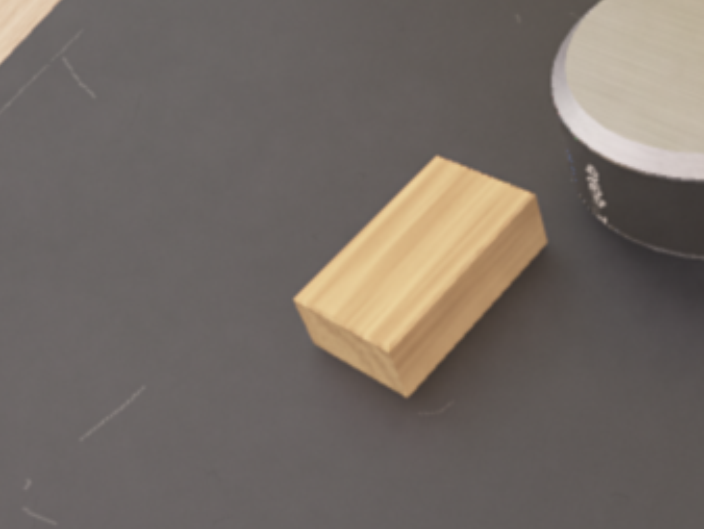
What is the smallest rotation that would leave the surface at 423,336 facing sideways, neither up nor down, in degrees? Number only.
0

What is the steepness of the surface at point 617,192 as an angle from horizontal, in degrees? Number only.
90

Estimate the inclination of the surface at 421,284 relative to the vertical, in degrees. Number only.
90

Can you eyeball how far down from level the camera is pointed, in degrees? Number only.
44

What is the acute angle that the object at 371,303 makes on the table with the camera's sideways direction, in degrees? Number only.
47

